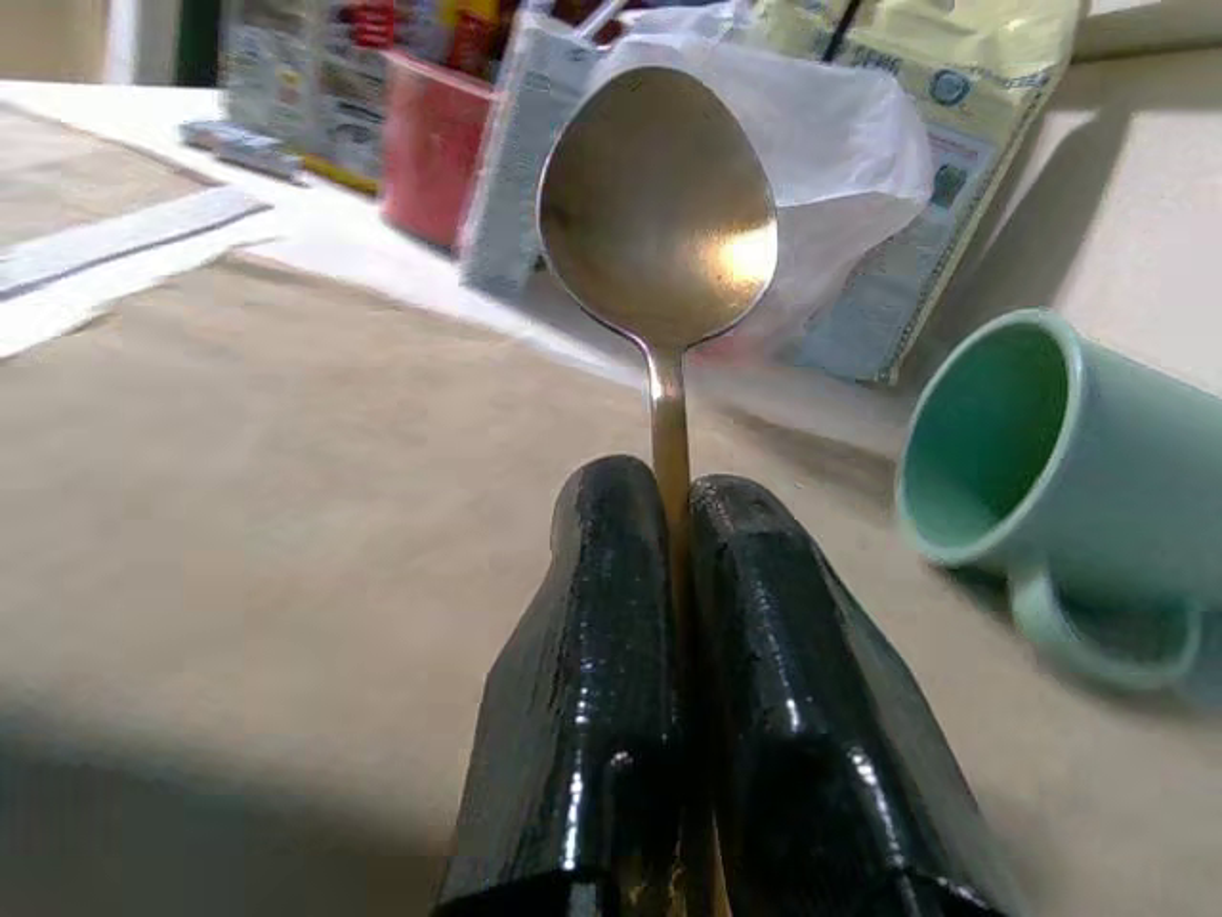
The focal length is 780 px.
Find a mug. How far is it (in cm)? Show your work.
Pixel: (1062, 463)
Opposite edges: (1013, 615), (1143, 366)
Size in pixels = √((1143 − 1013)² + (615 − 366)²) = 281 px
True size ≈ 7.9 cm
Distance from the camera = focal length × true size ÷ size in pixels = 780 × 7.9 ÷ 281 = 21.9 cm
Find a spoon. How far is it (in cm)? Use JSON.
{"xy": [655, 191], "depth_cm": 13.1}
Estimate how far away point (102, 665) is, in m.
0.109
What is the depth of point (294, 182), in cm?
44.2
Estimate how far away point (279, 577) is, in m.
0.137
